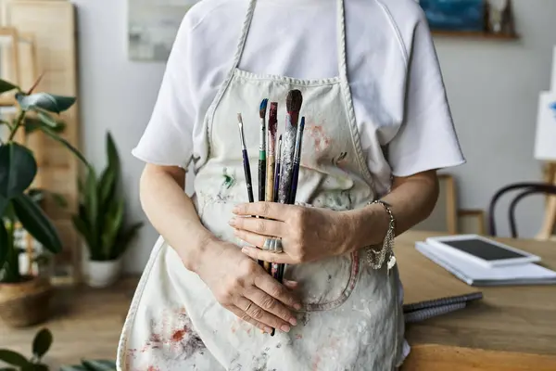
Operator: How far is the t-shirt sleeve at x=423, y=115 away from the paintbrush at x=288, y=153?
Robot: About 0.25 metres.
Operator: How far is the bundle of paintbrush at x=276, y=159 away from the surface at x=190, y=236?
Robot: About 0.19 metres.
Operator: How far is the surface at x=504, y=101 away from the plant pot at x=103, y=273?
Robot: About 1.96 metres.
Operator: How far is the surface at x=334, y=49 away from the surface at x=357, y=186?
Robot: About 0.21 metres.
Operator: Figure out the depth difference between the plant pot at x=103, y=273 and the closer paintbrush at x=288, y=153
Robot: About 2.38 metres.
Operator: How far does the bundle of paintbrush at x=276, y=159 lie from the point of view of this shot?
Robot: About 1.13 metres.
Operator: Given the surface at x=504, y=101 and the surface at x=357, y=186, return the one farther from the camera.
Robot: The surface at x=504, y=101.
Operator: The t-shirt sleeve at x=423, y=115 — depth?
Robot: About 1.23 metres.
